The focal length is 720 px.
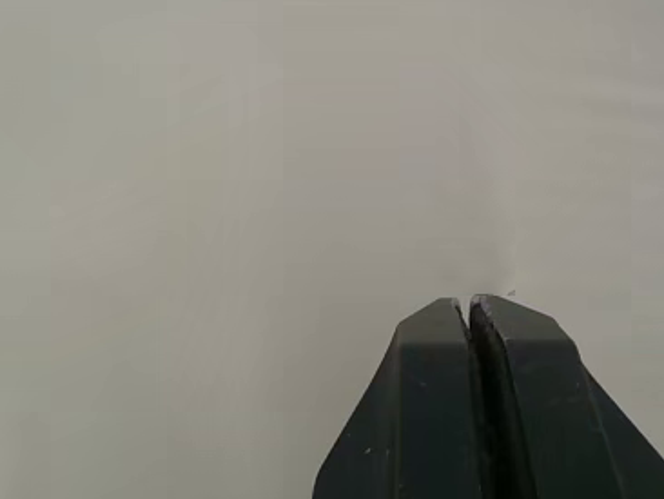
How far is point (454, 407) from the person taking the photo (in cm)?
6.6

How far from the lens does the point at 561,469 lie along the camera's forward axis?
59mm

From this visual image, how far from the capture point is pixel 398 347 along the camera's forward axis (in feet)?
0.240

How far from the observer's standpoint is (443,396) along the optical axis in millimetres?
67
